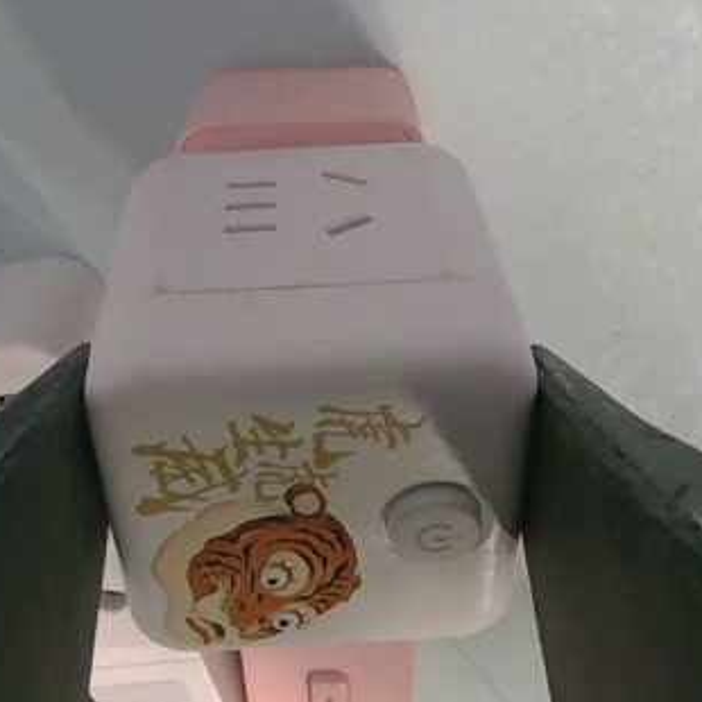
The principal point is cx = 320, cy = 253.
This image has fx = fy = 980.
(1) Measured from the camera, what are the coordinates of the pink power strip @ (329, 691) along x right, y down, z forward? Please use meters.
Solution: (0.003, 0.114, 0.252)
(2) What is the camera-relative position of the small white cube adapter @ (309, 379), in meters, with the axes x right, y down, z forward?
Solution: (-0.001, 0.015, 0.117)
